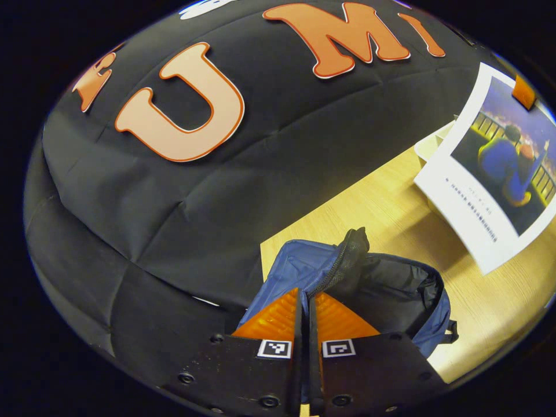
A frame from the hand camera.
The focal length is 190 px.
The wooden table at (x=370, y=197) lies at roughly 52.7 centimetres from the camera.
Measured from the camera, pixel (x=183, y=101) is 31.8 centimetres away.
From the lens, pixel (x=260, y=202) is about 58.1 centimetres away.
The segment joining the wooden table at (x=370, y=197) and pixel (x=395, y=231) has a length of 17.0 centimetres.
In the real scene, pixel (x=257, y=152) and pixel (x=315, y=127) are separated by 16.9 centimetres, point to point.
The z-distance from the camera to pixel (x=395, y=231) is 39.6 centimetres.
